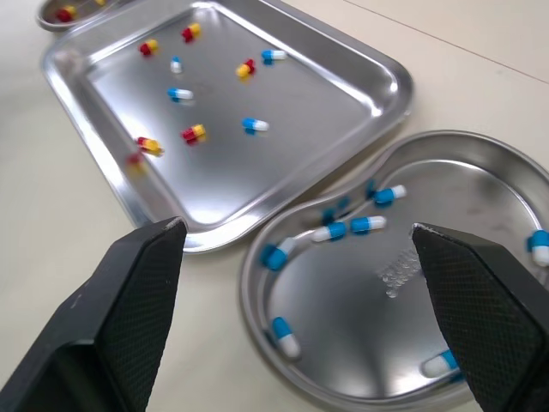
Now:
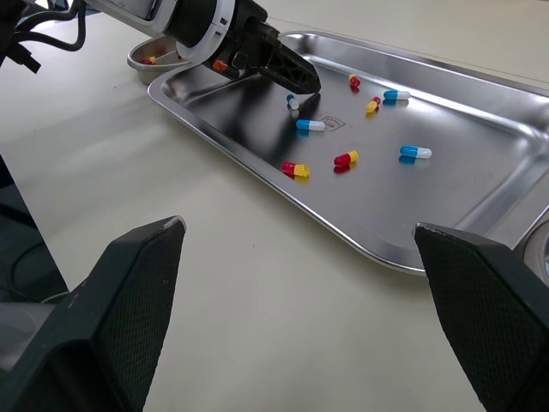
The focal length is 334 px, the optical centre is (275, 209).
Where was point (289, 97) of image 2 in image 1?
[174, 60]
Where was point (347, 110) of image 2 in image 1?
[223, 73]
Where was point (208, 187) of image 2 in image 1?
[82, 160]
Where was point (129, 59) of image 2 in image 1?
[37, 18]
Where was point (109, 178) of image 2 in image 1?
[9, 150]
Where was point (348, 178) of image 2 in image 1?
[191, 151]
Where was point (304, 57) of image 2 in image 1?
[210, 3]
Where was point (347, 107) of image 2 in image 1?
[224, 70]
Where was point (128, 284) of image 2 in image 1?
on the gripper
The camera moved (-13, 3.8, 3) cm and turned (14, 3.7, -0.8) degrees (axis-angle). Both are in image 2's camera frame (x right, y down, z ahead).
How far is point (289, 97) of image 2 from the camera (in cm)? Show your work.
Same point in image 1: (174, 60)
Lens distortion: small
With the camera's turn undone = (174, 60) rotated by (-14, -3.7, 0.8) degrees = (160, 146)
Disparity in x = 160 - 289 = -129 px
Pixels from centre = 160 - 275 = -115 px
Depth = (focal length * move right - pixels from centre * move ahead) / disparity = (334 * (-13) - (-115) * 3) / (-129) = (-4342 - (-345)) / (-129) = -3997 / (-129) = 31.0 cm
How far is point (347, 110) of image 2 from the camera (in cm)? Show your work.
Same point in image 1: (223, 73)
Lens distortion: small
With the camera's turn undone = (223, 73) rotated by (-14, -3.7, 0.8) degrees = (206, 159)
Disparity in x = 206 - 347 = -141 px
Pixels from centre = 206 - 275 = -69 px
Depth = (focal length * move right - pixels from centre * move ahead) / disparity = (334 * (-13) - (-69) * 3) / (-141) = (-4342 - (-207)) / (-141) = -4135 / (-141) = 29.3 cm
